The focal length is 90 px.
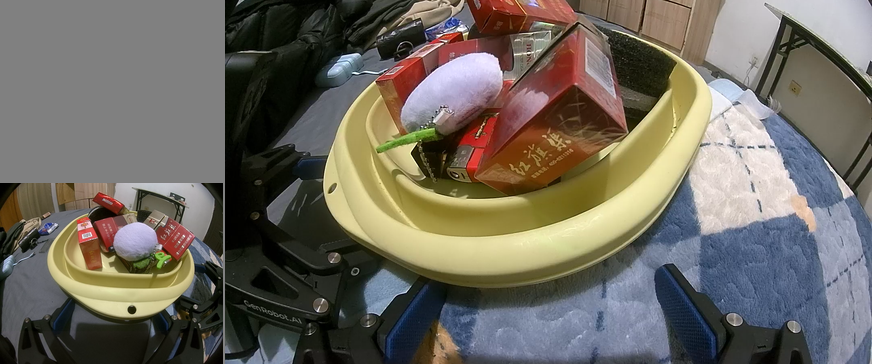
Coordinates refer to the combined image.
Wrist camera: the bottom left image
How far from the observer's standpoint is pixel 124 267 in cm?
11.8

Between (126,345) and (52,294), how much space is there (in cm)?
11.5

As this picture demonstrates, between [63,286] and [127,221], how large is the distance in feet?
0.434

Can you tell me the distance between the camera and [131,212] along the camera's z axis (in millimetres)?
189

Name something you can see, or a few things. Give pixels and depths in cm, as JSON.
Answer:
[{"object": "lilac plush ball keychain", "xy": [134, 243], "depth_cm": 8.1}, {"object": "pale yellow plastic basin", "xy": [97, 288], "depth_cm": 6.1}]

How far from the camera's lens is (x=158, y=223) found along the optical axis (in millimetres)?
93

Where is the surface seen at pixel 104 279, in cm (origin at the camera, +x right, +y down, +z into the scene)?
(-0.5, 0.3, 7.7)

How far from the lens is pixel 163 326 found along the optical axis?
65mm

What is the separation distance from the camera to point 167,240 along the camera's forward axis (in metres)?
0.088

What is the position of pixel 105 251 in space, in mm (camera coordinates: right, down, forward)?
(-8, -36, 125)

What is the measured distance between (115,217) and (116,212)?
1.1cm

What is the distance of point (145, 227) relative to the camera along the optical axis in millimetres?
85

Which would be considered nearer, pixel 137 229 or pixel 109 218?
pixel 137 229

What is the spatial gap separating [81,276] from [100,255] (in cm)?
3.3

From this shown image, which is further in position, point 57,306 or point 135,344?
point 57,306

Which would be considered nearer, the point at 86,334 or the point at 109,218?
the point at 86,334

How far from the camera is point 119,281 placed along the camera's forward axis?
75 mm

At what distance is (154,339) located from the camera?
0.235 ft
